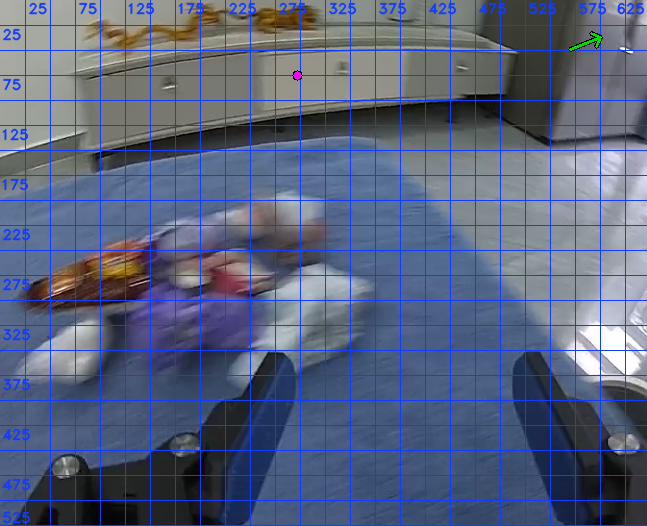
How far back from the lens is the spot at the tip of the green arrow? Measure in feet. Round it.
5
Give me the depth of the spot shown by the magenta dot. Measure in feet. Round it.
5
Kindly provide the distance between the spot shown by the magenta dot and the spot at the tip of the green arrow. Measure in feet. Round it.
4
